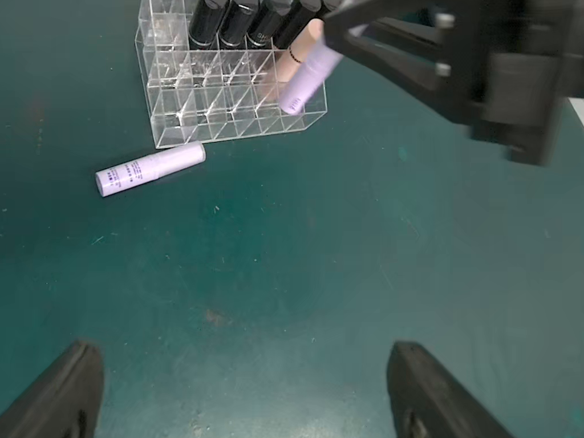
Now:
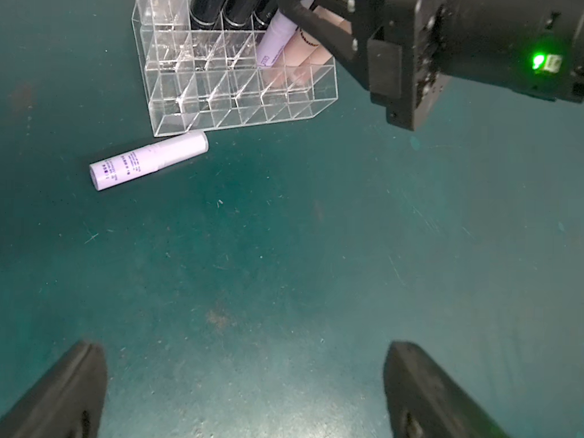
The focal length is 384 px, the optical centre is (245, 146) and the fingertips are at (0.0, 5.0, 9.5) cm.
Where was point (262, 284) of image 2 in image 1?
[256, 286]
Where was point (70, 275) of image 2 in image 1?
[76, 275]
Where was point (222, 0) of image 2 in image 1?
[218, 23]
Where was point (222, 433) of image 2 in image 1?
[218, 425]
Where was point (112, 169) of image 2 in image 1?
[116, 177]
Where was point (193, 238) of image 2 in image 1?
[191, 241]
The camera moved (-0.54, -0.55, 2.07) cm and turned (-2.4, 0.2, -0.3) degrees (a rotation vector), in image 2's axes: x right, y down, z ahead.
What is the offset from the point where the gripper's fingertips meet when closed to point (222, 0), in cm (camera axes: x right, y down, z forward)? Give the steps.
Same point in image 1: (218, 23)
Lens distortion: small
Corrected for the turn = (218, 23) rotated by (2.4, -0.2, 0.3) degrees = (217, 5)
Shift in x = 217 − 222 = -5 px, too small to triangulate
Depth ≈ 25.1 cm
Right of the camera ≈ -1.5 cm
Down from the camera ≈ -8.9 cm
Offset = (right, down, depth) − fingertips = (-1.5, -8.9, 25.1) − (0.0, 5.0, 9.5) = (-1.5, -13.9, 15.6) cm
Between the fingers? no
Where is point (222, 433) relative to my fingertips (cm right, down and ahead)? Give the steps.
Same point in image 1: (218, 425)
Lens distortion: small
Corrected for the turn = (218, 425) rotated by (2.4, -0.2, 0.3) degrees = (216, 401)
Shift in y = 401 − 433 = -32 px
Pixels from centre = 401 − 146 = 255 px
Depth = (focal length × move down − pixels from centre × move ahead) ÷ shift = (384 × (-0.55) − 255 × 2.07) ÷ (-32) = (-211.2 − 527.85) ÷ (-32) = -739.05 ÷ (-32) = 23.1 cm
Right of the camera ≈ -1.4 cm
Down from the camera ≈ 16.2 cm
Offset = (right, down, depth) − fingertips = (-1.4, 16.2, 23.1) − (0.0, 5.0, 9.5) = (-1.4, 11.2, 13.6) cm
Between the fingers? no
